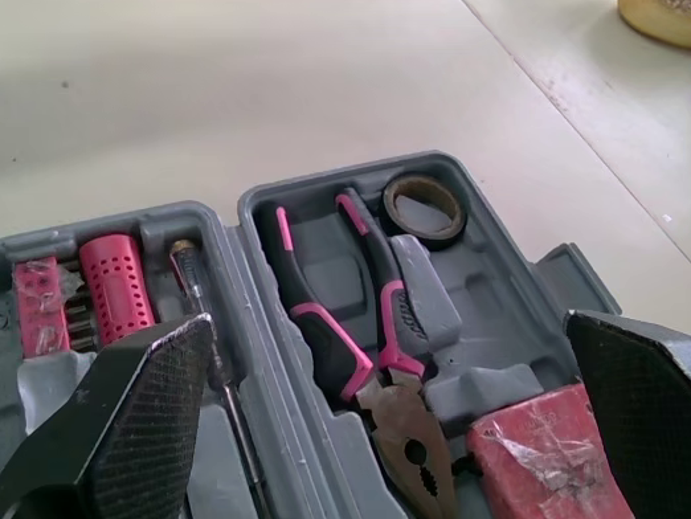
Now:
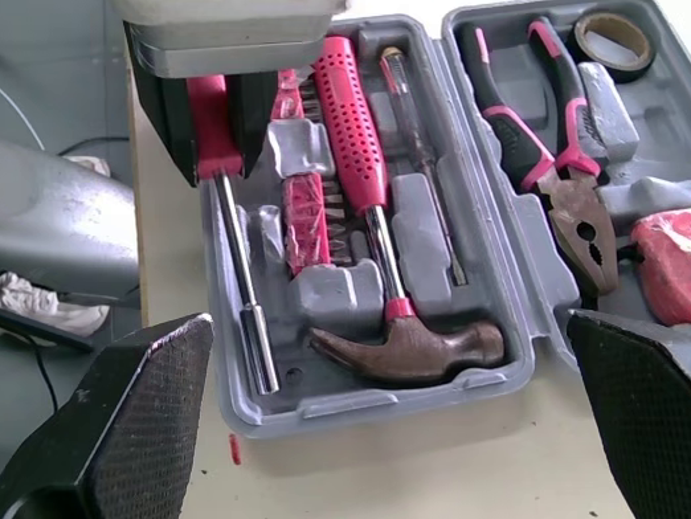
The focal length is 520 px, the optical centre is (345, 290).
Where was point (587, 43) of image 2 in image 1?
[397, 211]
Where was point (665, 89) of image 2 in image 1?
[481, 253]
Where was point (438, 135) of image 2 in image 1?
[238, 351]
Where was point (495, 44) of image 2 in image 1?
[304, 215]
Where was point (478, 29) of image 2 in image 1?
[279, 209]
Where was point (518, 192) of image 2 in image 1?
[335, 412]
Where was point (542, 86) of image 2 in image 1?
[356, 263]
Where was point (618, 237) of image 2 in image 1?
[454, 446]
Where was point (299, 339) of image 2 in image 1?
out of view
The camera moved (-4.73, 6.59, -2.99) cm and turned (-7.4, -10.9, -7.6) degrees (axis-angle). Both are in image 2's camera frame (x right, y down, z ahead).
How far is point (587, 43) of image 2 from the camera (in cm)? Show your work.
In image 1: (397, 211)
Lens distortion: small
With the camera's turn undone = (397, 211) rotated by (7.4, 10.9, 7.6) degrees = (519, 151)
Shift in y = 151 - 43 = 108 px
Pixels from centre = 151 - 290 = -139 px
Depth = (focal length · move down - pixels from centre · move ahead) / shift = (520 · 6.59 - (-139) · (-2.99)) / 108 = (3426.8 - 415.61) / 108 = 3011.19 / 108 = 27.9 cm
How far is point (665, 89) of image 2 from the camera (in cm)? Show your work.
In image 1: (481, 253)
Lens distortion: small
With the camera's turn undone = (481, 253) rotated by (7.4, 10.9, 7.6) degrees = (606, 206)
Shift in y = 206 - 89 = 117 px
Pixels from centre = 206 - 290 = -84 px
Depth = (focal length · move down - pixels from centre · move ahead) / shift = (520 · 6.59 - (-84) · (-2.99)) / 117 = (3426.8 - 251.16) / 117 = 3175.64 / 117 = 27.1 cm
